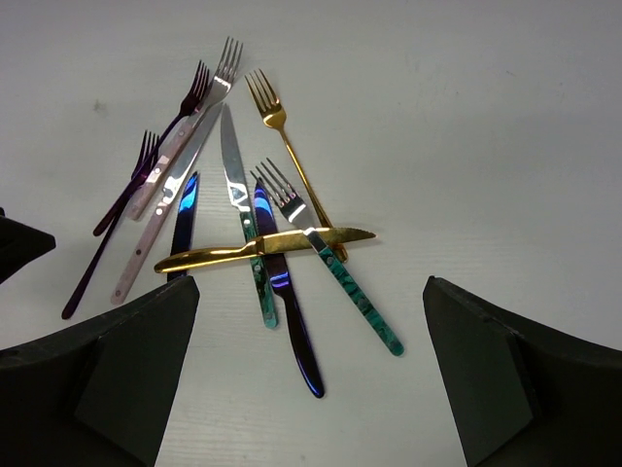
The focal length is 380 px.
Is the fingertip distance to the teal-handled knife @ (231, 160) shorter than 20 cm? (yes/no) no
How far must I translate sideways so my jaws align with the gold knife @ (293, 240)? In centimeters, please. left by 1.5
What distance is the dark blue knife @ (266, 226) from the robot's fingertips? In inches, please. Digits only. 9.0
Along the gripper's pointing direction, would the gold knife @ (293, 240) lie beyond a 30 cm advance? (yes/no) no
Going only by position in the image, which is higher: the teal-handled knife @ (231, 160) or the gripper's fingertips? the teal-handled knife @ (231, 160)
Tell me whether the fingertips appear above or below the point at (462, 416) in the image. above
